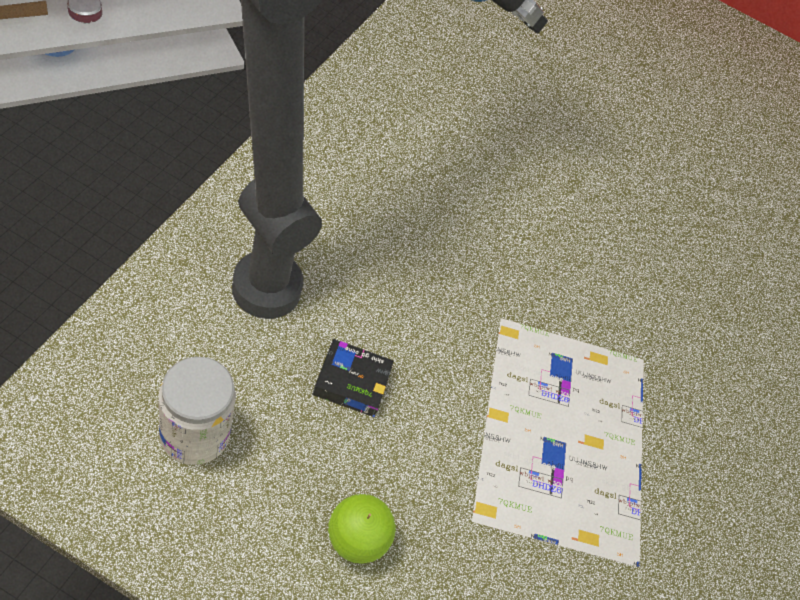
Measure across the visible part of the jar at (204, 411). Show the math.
Physical size: about 7.5 cm
Edge pixels: (159, 411), (233, 411)
Apparent size = 233 - 159 = 74 px
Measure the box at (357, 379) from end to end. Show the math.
Physical size: about 8.1 cm
Edge pixels: (322, 366), (384, 389)
Apparent size = sqrt((384 - 322)^2 + (389 - 366)^2) = 66 px
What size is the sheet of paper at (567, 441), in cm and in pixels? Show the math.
Physical size: about 21.0 cm
Edge pixels: (485, 430), (641, 452)
Apparent size = sqrt((641 - 485)^2 + (452 - 430)^2) = 158 px
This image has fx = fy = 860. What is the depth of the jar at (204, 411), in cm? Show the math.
Distance from the camera = focal length * physical size / apparent size = 860 * 7.5 / 74 = 87.2 cm
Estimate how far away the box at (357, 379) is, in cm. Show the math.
Distance from the camera = focal length * physical size / apparent size = 860 * 8.1 / 66 = 105.5 cm
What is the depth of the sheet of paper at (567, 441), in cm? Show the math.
Distance from the camera = focal length * physical size / apparent size = 860 * 21.0 / 158 = 114.3 cm
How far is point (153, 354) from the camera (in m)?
1.033
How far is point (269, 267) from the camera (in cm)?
103.1
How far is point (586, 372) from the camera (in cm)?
116.3
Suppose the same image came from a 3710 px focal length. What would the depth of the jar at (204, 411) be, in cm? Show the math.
Distance from the camera = focal length * physical size / apparent size = 3710 * 7.5 / 74 = 376.0 cm
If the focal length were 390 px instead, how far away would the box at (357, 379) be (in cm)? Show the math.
Distance from the camera = focal length * physical size / apparent size = 390 * 8.1 / 66 = 47.9 cm
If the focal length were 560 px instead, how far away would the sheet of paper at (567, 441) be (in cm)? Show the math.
Distance from the camera = focal length * physical size / apparent size = 560 * 21.0 / 158 = 74.4 cm
